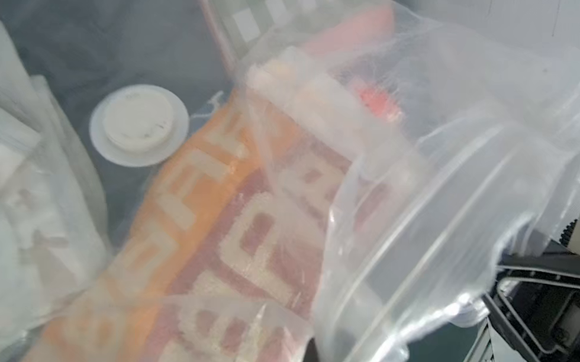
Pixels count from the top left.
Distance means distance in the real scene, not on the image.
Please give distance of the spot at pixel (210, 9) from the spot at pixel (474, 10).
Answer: Roughly 484 mm.
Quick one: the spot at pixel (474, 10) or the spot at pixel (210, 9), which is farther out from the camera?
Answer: The spot at pixel (474, 10).
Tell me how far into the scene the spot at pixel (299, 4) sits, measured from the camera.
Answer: Roughly 381 mm.
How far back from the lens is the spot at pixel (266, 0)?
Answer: Roughly 357 mm.
